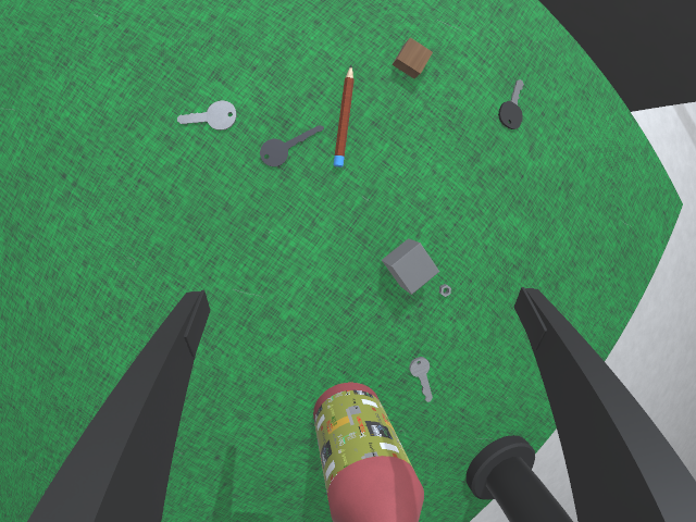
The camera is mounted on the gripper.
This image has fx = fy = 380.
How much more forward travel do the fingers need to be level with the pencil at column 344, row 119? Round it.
21 centimetres
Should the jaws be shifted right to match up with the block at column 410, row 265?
yes
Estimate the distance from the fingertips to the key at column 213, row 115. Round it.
23 centimetres
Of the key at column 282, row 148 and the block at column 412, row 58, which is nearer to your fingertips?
the key
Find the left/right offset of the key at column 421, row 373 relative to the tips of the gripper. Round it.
8 centimetres right
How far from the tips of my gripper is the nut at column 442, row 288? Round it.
22 centimetres
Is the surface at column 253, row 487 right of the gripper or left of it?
left
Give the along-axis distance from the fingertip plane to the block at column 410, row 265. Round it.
14 centimetres
